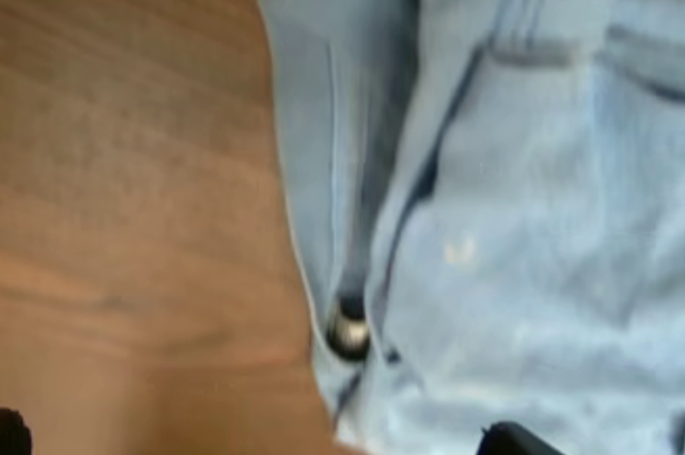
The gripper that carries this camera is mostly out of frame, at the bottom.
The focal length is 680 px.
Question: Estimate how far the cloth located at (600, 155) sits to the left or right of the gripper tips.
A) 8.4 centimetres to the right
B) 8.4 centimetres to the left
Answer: A

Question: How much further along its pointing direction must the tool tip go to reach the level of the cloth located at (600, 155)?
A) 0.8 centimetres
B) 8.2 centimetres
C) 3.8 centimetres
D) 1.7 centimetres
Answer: B

